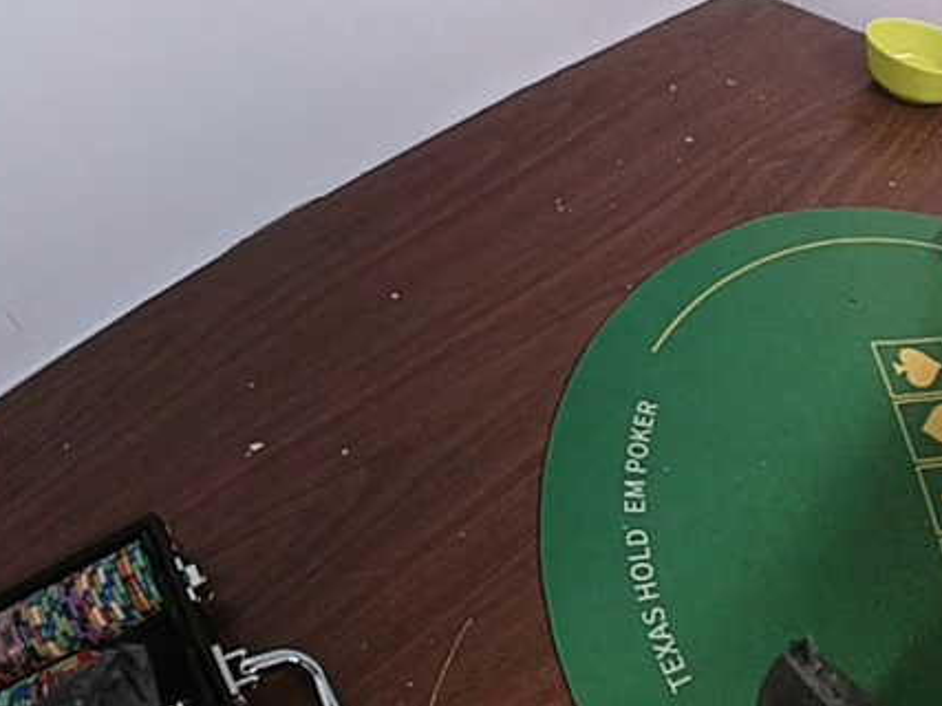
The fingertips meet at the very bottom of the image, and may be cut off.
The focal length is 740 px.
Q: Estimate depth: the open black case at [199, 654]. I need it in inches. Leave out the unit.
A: 11.9
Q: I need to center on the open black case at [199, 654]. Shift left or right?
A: left
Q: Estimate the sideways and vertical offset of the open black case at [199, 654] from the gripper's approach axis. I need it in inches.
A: 4.6 to the left / 7.1 down
